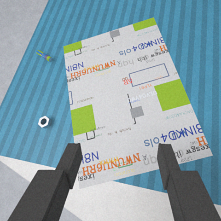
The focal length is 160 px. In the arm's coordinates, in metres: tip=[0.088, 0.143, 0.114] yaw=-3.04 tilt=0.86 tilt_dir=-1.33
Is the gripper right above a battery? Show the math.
Battery: pixel (44, 56)
Spot straight below the gripper: (132, 156)
Gap right in the image ~ -0.188 m
Gap up in the image ~ 0.211 m
Image right, in the arm's axes = (cos(yaw), sin(yaw)) = (cos(-3.04), sin(-3.04)) = (-0.995, -0.101)
Image up, in the arm's axes = (-sin(yaw), cos(yaw)) = (0.101, -0.995)
Move = gap right * image right + gap up * image up = -0.188 * (-0.995, -0.101) + 0.211 * (0.101, -0.995) = (0.208, -0.191) m
Target = tip + move = (0.088, 0.143) + (0.208, -0.191) = (0.296, -0.048) m
Length of the move = sqrt(0.208**2 + (-0.191)**2) = 0.282 m
Lined up (within 0.02 m)? 0.282 >= 0.02, so no
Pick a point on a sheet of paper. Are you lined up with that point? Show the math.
Sheet of paper: pixel (128, 104)
Spot straight below the gripper: (132, 156)
Gap right in the image ~ -0.005 m
Gap up in the image ~ 0.090 m
Image right, in the arm's axes = (cos(yaw), sin(yaw)) = (cos(-3.04), sin(-3.04)) = (-0.995, -0.101)
Image up, in the arm's axes = (-sin(yaw), cos(yaw)) = (0.101, -0.995)
Move = gap right * image right + gap up * image up = -0.005 * (-0.995, -0.101) + 0.090 * (0.101, -0.995) = (0.014, -0.089) m
Target = tip + move = (0.088, 0.143) + (0.014, -0.089) = (0.102, 0.054) m
Length of the move = sqrt(0.014**2 + (-0.089)**2) = 0.090 m
Lined up (within 0.02 m)? 0.090 >= 0.02, so no
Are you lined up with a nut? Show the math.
Nut: pixel (43, 120)
Spot straight below the gripper: (132, 156)
Gap right in the image ~ -0.166 m
Gap up in the image ~ 0.066 m
Image right, in the arm's axes = (cos(yaw), sin(yaw)) = (cos(-3.04), sin(-3.04)) = (-0.995, -0.101)
Image up, in the arm's axes = (-sin(yaw), cos(yaw)) = (0.101, -0.995)
Move = gap right * image right + gap up * image up = -0.166 * (-0.995, -0.101) + 0.066 * (0.101, -0.995) = (0.172, -0.049) m
Target = tip + move = (0.088, 0.143) + (0.172, -0.049) = (0.260, 0.094) m
Length of the move = sqrt(0.172**2 + (-0.049)**2) = 0.179 m
Lined up (within 0.02 m)? 0.179 >= 0.02, so no
